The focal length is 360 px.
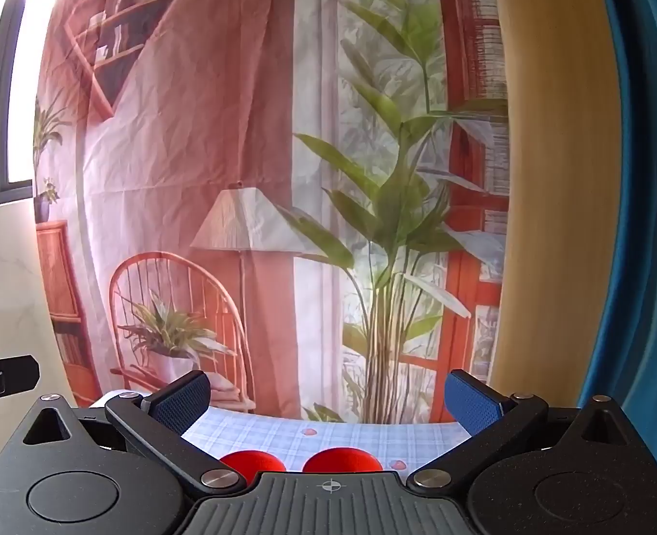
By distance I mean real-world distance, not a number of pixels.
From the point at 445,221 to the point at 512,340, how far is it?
0.26m

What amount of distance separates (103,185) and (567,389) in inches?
45.03

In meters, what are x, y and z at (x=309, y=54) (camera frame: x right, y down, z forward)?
(-0.034, -0.392, 0.594)

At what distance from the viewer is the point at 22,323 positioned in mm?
936

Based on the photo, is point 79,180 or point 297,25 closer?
point 297,25

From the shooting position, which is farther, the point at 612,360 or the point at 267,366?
the point at 267,366

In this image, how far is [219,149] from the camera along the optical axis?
67.0 centimetres

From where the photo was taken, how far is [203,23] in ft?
2.04

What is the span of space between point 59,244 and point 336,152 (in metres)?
0.81

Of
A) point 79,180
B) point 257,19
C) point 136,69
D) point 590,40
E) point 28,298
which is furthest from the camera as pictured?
point 28,298

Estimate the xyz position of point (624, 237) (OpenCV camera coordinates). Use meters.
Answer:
(0.527, -0.063, 0.495)

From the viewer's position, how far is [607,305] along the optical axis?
0.53m

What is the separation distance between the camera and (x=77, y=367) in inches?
37.11

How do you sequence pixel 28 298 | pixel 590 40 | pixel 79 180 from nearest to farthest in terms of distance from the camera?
pixel 590 40, pixel 79 180, pixel 28 298

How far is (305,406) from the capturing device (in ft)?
2.51

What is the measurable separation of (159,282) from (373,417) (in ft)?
1.82

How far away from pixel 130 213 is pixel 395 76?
2.064 feet

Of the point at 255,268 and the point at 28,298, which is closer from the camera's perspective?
the point at 255,268

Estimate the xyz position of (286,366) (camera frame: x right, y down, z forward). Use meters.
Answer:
(-0.088, 0.206, 0.750)

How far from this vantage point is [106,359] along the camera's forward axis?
0.89 metres

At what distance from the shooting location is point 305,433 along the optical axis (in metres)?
0.63

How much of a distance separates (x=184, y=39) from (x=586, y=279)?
3.080ft

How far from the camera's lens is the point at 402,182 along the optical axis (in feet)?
2.00
